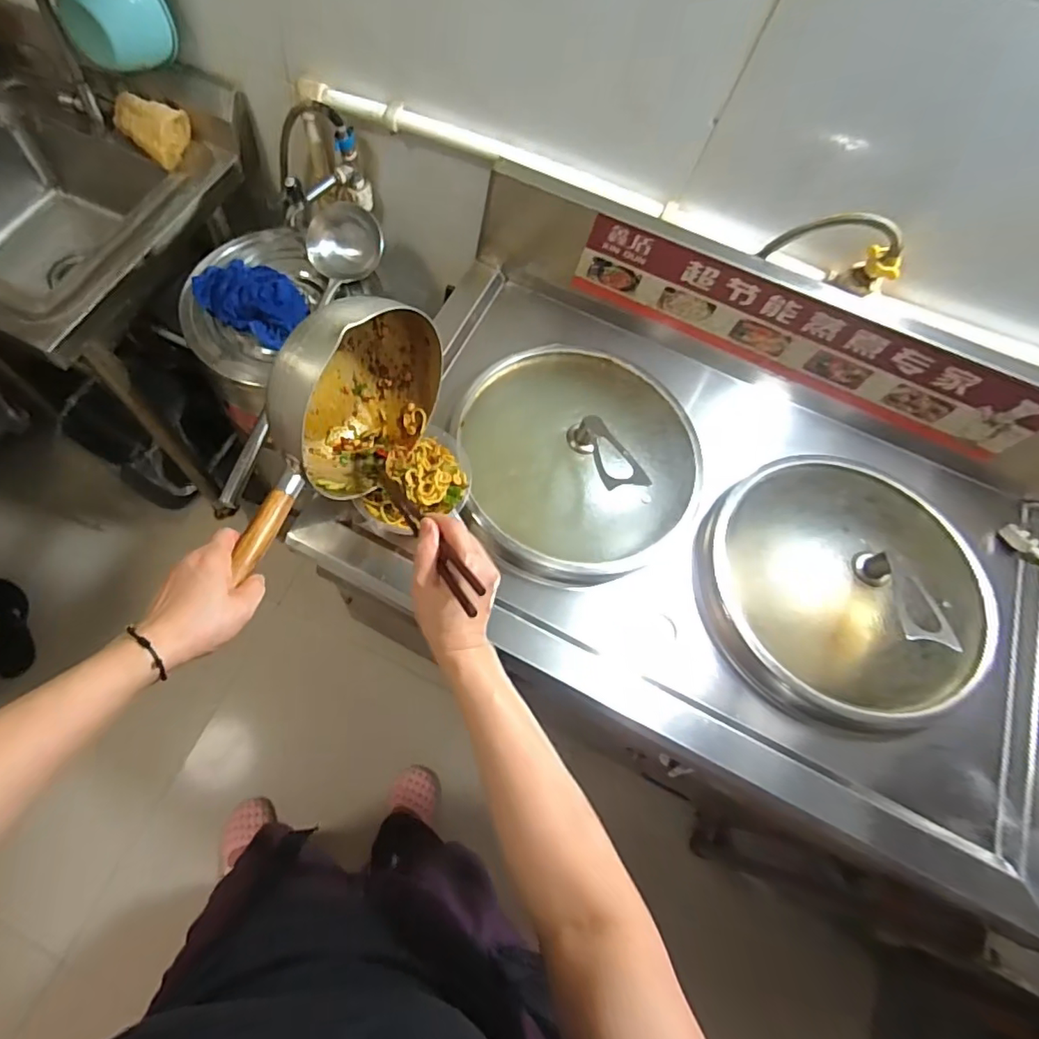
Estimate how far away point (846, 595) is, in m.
0.584
